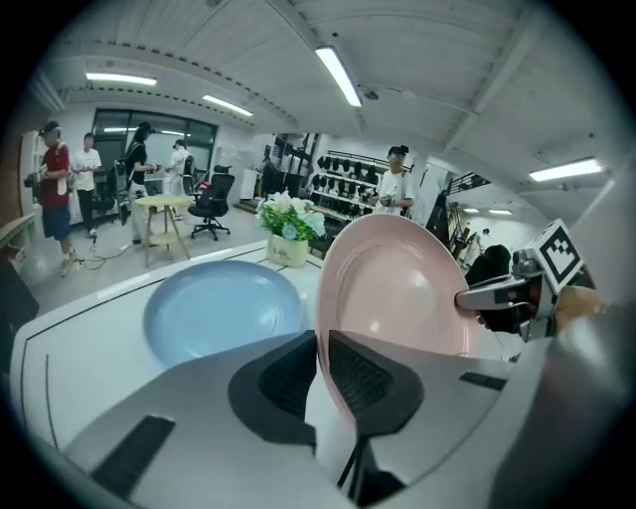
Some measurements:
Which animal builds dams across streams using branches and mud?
The beaver
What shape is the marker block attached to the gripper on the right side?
Roughly a cube
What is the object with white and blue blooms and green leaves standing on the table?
It is a small pot of flowers.
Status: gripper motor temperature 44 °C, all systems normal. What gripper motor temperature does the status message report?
44 °C
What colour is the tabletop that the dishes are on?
White
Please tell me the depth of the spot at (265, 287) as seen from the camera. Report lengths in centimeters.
around 30.2 cm
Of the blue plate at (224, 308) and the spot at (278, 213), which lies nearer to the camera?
the blue plate at (224, 308)
